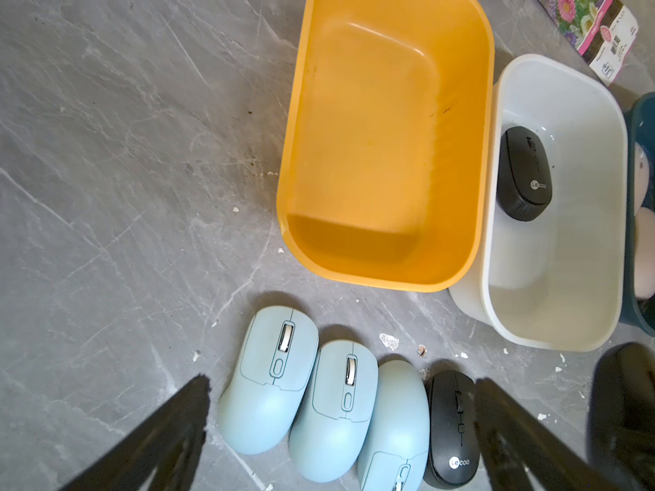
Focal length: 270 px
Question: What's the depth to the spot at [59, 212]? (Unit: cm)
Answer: About 20.7 cm.

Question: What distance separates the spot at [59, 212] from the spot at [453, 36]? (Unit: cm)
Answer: About 35.7 cm.

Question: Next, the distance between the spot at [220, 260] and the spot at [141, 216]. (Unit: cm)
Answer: About 6.6 cm.

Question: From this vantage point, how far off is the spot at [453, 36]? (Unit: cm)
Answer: About 25.1 cm.

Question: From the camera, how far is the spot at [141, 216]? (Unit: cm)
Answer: About 21.9 cm.

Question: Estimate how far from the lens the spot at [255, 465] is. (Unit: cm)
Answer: About 23.3 cm.

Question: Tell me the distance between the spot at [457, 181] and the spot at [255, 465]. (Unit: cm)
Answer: About 28.5 cm.

